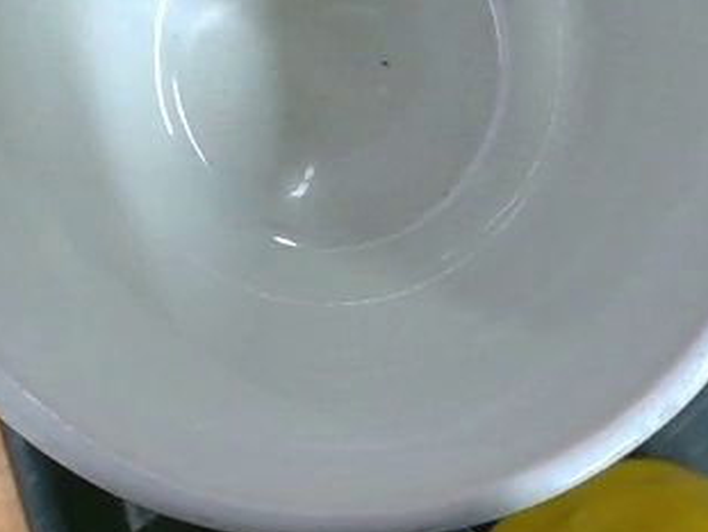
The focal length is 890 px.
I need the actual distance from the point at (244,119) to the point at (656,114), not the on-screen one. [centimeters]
roughly 6.0 cm
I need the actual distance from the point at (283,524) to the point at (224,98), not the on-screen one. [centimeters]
roughly 7.4 cm
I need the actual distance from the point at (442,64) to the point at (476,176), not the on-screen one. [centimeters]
roughly 1.7 cm
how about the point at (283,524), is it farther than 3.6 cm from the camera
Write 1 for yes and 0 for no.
1
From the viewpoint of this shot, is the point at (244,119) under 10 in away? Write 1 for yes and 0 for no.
1
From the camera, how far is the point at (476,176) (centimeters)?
It's roughly 12.8 cm from the lens.
